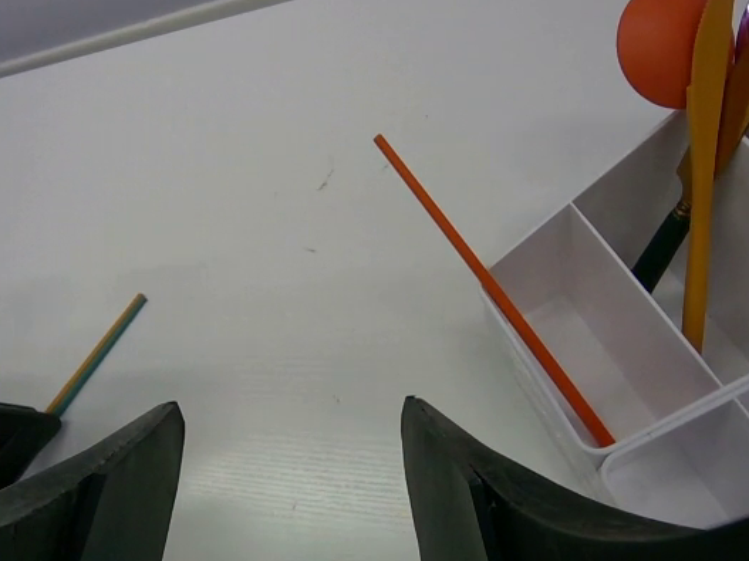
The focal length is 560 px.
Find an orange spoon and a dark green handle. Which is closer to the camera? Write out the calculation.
Orange spoon: pixel (664, 44), depth ≈ 18.3 cm
Dark green handle: pixel (663, 244), depth ≈ 23.3 cm
Compare the depths: 18.3 < 23.3
Closer to the camera: orange spoon
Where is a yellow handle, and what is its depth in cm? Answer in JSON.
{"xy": [705, 166], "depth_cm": 19.9}
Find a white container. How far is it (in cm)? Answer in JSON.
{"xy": [579, 323], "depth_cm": 29.8}
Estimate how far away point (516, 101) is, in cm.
36.0
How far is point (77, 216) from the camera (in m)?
0.477
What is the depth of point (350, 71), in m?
0.420
